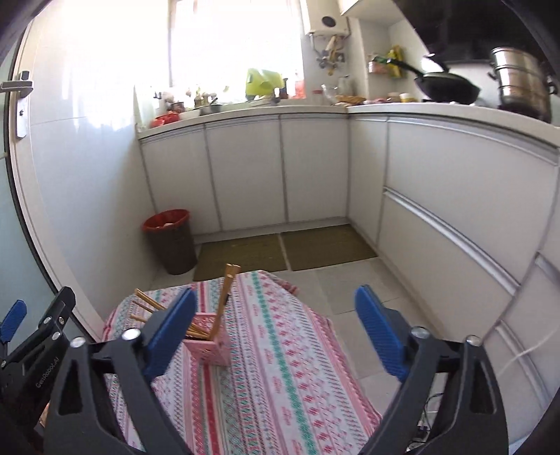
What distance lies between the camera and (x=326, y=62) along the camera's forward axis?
127.6cm

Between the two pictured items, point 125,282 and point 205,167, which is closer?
point 125,282

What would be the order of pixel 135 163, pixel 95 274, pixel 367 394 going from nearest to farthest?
pixel 367 394
pixel 95 274
pixel 135 163

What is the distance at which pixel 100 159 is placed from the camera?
63.4 centimetres

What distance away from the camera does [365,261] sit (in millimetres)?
1062

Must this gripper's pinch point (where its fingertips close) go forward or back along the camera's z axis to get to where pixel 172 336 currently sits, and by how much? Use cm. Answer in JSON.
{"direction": "back", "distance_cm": 5.0}

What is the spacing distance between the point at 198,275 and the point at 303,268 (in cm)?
54.5

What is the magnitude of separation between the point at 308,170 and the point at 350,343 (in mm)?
918

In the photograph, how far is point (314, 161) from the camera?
3.827 feet

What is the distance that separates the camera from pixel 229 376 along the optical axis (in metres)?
0.359

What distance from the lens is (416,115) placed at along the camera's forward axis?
1.811ft

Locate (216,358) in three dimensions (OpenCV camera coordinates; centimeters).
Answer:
(-11.9, 25.3, 36.5)

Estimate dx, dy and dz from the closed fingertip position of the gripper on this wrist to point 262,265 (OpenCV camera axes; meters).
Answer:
(-0.075, 0.140, 0.984)

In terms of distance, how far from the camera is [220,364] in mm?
377

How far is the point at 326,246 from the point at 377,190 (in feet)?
1.437

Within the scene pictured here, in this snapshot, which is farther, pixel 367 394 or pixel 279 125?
pixel 279 125

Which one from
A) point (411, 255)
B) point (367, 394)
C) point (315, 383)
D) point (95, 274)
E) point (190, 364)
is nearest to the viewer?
point (315, 383)

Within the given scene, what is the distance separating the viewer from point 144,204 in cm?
103.7

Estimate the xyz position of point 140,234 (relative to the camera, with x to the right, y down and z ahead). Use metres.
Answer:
(-0.712, 0.015, 0.968)

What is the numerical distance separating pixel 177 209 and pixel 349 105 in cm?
115.1

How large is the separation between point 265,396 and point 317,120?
1204 mm

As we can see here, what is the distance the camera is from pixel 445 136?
45.4cm

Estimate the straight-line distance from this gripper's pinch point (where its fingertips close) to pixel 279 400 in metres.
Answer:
0.329

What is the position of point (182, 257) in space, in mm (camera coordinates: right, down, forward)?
(-495, 139, 1058)

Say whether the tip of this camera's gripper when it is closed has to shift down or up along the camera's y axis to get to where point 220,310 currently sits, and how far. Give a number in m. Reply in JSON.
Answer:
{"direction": "down", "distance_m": 0.102}

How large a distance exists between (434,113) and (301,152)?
76.8 cm
